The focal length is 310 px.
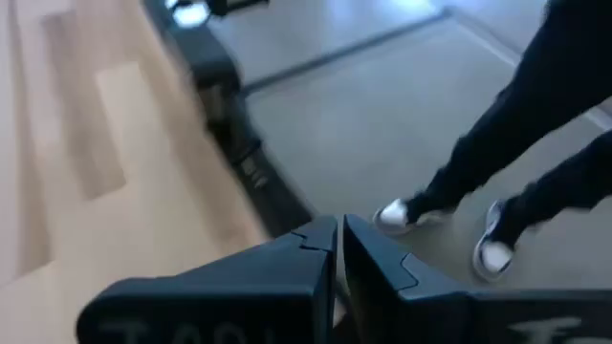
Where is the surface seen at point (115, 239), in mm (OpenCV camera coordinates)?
(-101, 33, 160)

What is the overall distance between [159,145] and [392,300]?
179mm

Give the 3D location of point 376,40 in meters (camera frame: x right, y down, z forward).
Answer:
(0.249, -0.499, 1.144)

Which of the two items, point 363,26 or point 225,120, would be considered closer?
point 225,120

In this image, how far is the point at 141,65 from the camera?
0.236m

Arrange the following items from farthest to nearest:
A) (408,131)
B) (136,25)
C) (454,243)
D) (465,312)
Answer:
(408,131) > (454,243) > (136,25) > (465,312)

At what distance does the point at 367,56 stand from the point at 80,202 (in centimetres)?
107.5

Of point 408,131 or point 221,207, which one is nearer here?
point 221,207

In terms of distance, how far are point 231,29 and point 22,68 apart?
1.013m

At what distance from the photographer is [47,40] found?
0.255m

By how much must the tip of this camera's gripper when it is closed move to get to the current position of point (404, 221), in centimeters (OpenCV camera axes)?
(19.6, 8.0, 55.5)

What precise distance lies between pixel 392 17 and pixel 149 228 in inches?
50.61

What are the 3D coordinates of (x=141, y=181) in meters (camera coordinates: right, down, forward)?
(-0.098, 0.003, 0.179)

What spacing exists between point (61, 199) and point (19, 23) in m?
0.206

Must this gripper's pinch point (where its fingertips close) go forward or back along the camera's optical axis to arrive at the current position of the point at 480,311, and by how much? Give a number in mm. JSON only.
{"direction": "back", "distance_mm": 75}

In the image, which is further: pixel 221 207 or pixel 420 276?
pixel 221 207

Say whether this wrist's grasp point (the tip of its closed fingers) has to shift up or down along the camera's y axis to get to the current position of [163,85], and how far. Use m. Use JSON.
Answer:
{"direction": "up", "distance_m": 0.084}

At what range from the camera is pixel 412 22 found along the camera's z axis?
1.190 meters

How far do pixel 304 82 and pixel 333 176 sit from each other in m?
0.371

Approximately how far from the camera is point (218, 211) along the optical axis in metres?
0.168

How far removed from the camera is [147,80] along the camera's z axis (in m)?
0.226

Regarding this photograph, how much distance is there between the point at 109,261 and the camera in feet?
0.504

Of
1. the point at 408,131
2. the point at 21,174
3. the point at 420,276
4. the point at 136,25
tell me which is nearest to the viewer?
the point at 420,276

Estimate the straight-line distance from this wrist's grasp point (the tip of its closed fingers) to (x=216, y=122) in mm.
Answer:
103

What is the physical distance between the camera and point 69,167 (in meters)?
0.185

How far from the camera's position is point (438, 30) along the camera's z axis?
120.3 centimetres

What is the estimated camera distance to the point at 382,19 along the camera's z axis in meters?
1.189
